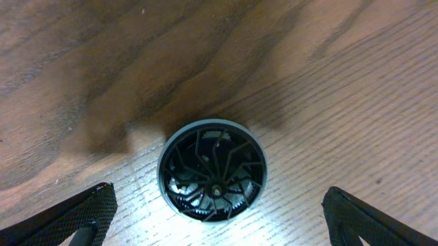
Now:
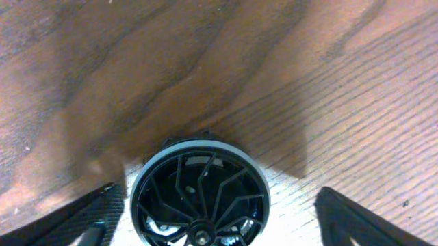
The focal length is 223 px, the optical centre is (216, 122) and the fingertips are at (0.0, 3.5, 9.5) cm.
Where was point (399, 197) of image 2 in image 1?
[373, 175]
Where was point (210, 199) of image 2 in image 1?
[221, 163]
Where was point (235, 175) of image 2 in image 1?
[241, 145]
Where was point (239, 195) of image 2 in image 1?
[243, 161]
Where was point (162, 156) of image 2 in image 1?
[184, 131]
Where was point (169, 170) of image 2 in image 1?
[189, 142]
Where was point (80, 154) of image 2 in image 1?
[113, 133]
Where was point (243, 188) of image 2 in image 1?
[247, 157]
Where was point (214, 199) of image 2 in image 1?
[225, 163]
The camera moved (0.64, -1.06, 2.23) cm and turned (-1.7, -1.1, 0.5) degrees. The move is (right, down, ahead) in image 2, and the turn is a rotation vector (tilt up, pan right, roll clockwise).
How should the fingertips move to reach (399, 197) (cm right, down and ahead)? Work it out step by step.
Match in image 1: (373, 175)
Lens distortion: small
Without the rotation = (373, 175) rotated by (1.7, 1.1, -0.5) degrees = (379, 167)
Shift in y = 167 − 197 = -30 px
Pixels from centre = 167 − 122 = 45 px
Depth = (focal length × move down − pixels from centre × move ahead) ÷ shift = (223 × (-1.06) − 45 × 2.23) ÷ (-30) = (-236.38 − 100.35) ÷ (-30) = -336.73 ÷ (-30) = 11.2 cm
Right of the camera = (x − centre x) × depth ÷ focal length = (399 − 216) × 11.2 ÷ 223 = 9.2 cm
Down from the camera = (y − centre y) × depth ÷ focal length = (197 − 122) × 11.2 ÷ 223 = 3.8 cm
From the fingertips = (right, down, depth) − fingertips = (9.2, 3.8, 11.2) − (0.0, 3.5, 9.5) = (9.2, 0.3, 1.7) cm
If I closed now, would that point be between the fingertips? no
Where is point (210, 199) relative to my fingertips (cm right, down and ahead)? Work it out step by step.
Match in image 1: (221, 163)
Lens distortion: small
Without the rotation = (221, 163) rotated by (1.7, 1.1, -0.5) degrees = (226, 156)
Shift in y = 156 − 199 = -43 px
Pixels from centre = 156 − 122 = 34 px
Depth = (focal length × move down − pixels from centre × move ahead) ÷ shift = (223 × (-1.06) − 34 × 2.23) ÷ (-43) = (-236.38 − 75.82) ÷ (-43) = -312.2 ÷ (-43) = 7.3 cm
Right of the camera = (x − centre x) × depth ÷ focal length = (210 − 216) × 7.3 ÷ 223 = -0.2 cm
Down from the camera = (y − centre y) × depth ÷ focal length = (199 − 122) × 7.3 ÷ 223 = 2.5 cm
From the fingertips = (right, down, depth) − fingertips = (-0.2, 2.5, 7.3) − (0.0, 3.5, 9.5) = (-0.2, -1.0, -2.2) cm
If I closed now, would that point be between the fingertips? maybe
